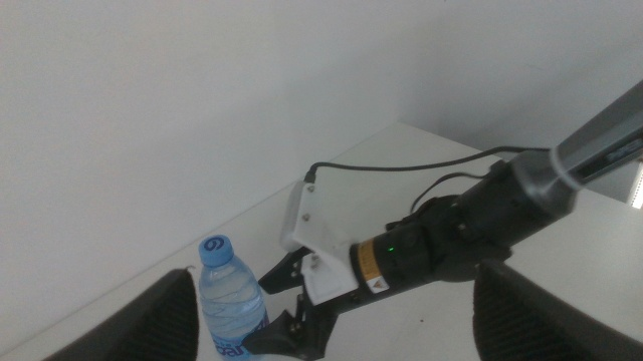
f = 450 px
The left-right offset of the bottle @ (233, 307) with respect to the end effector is 0.09 m left.
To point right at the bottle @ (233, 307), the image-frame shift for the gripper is down.
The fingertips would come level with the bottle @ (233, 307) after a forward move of 0.28 m.
